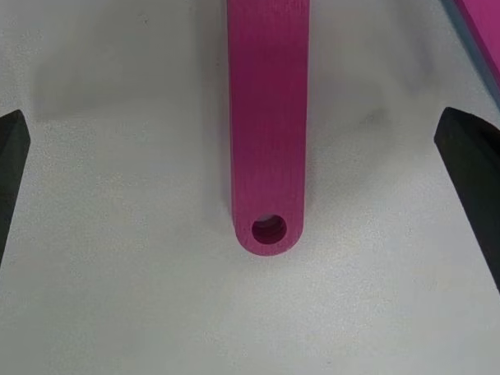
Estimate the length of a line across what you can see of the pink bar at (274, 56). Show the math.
Actual span ≈ 1.8 cm
Opposite edges: (229, 56), (307, 56)
Apparent span = 307 − 229 = 78 px
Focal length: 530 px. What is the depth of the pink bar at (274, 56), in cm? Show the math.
Distance from the camera = focal length × actual span / apparent span = 530 × 1.8 / 78 = 12.2 cm
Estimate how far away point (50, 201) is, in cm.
14.2
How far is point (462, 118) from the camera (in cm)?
11.5
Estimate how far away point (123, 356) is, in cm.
16.3
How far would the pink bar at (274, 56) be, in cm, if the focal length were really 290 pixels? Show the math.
Distance from the camera = focal length × actual span / apparent span = 290 × 1.8 / 78 = 6.7 cm
